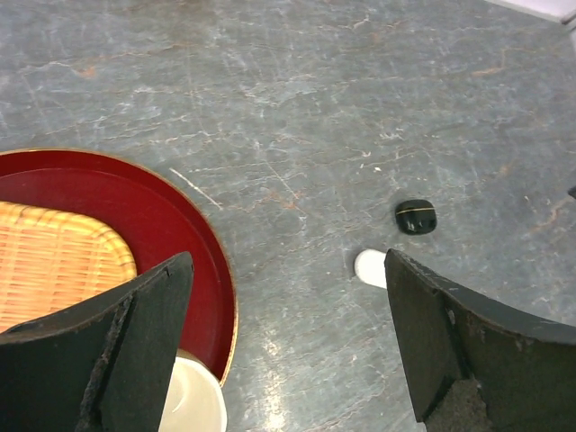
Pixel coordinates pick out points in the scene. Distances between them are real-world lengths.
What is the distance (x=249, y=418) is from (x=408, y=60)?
51.9 cm

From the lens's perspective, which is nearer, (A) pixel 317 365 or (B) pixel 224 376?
(B) pixel 224 376

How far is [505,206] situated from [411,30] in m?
0.309

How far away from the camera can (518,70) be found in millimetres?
618

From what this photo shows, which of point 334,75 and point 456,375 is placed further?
point 334,75

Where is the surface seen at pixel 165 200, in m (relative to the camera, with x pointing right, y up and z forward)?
(-0.129, 0.018, 0.356)

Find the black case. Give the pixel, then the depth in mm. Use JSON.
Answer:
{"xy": [416, 216], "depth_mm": 434}

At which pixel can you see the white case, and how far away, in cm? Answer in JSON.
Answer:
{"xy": [370, 267], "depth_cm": 39.6}

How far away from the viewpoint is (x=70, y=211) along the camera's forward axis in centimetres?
32.9

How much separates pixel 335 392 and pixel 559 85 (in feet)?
2.237

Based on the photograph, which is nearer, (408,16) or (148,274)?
(148,274)

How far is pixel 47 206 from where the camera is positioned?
32.4cm

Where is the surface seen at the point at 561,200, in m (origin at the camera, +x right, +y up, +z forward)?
(0.437, 0.028, 0.569)

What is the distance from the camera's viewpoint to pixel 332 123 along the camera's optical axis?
1.493 ft

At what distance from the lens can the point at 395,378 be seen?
397 mm

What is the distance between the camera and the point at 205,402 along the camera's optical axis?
0.233 meters

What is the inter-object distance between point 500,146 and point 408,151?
0.184 metres

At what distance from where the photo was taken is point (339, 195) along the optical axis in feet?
1.417

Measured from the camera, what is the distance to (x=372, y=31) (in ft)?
1.709
